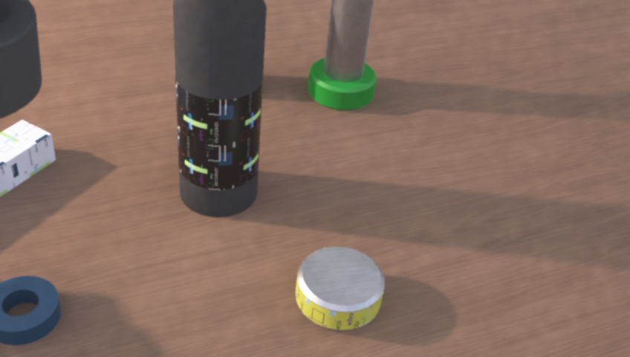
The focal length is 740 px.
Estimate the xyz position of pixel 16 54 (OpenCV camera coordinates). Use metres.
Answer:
(-0.161, -0.067, 0.401)

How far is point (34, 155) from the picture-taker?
833mm

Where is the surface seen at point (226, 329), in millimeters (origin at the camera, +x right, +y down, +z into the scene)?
(-84, 142, 701)

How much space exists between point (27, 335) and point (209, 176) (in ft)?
0.770

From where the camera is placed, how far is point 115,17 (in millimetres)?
1140

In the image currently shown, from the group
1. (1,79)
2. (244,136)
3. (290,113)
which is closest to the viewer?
(1,79)

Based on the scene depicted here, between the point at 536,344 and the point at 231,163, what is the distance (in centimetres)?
35.3

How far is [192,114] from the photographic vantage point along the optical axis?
738 mm

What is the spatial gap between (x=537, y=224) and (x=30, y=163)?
1.899 feet

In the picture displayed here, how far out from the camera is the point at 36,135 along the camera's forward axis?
839 mm

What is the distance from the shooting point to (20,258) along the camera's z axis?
74.7cm

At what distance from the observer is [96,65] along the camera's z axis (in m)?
1.032

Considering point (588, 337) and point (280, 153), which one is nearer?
point (588, 337)

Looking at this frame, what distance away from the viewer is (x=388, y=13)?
123.2 centimetres

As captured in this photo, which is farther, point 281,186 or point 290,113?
point 290,113

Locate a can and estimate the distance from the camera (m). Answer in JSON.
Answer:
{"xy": [339, 288], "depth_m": 0.707}

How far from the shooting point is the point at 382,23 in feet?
3.942

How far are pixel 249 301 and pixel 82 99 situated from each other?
40.3 centimetres
